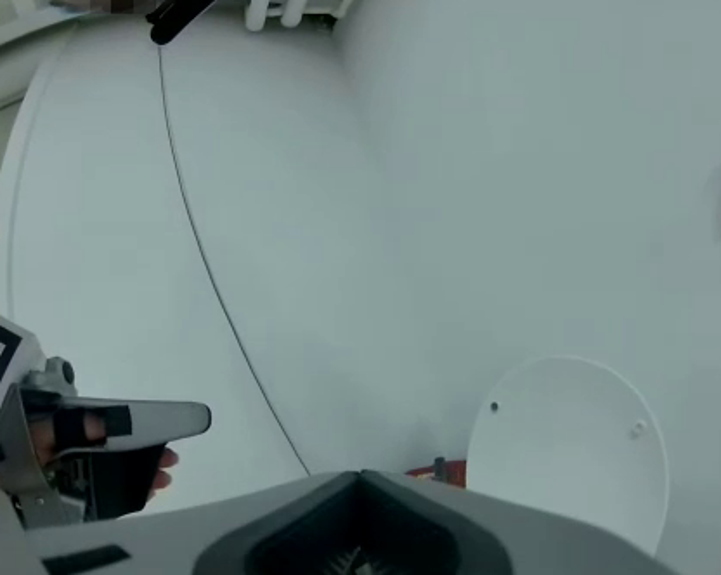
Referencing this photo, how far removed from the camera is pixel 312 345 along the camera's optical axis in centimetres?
83.7

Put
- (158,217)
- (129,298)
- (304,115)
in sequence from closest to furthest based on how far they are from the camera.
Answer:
1. (129,298)
2. (158,217)
3. (304,115)

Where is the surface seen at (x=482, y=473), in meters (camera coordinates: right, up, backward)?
(0.246, -0.354, -0.401)

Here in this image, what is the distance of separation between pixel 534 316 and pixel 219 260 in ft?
3.067

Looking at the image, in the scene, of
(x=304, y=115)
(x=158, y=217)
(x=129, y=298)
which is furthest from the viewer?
(x=304, y=115)

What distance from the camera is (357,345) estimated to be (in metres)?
0.909

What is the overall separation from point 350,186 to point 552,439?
3.401ft

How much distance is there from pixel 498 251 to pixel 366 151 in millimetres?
747

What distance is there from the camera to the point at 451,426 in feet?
3.057

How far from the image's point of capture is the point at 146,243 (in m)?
0.683

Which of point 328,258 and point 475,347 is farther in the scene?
point 328,258

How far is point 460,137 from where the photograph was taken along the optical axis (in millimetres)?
774

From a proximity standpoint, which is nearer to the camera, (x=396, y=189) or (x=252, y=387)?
(x=252, y=387)

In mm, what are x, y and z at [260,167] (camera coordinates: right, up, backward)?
(-352, 444, -904)

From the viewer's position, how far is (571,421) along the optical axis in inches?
11.50

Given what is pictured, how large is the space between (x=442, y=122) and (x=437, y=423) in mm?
1148

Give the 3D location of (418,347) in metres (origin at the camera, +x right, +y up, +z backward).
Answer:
(0.237, -0.238, -1.025)

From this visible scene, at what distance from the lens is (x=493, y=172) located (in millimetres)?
699

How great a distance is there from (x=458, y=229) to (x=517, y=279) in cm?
26.0

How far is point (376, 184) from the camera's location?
3.677 ft

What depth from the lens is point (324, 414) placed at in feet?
2.607

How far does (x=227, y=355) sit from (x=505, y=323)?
840mm
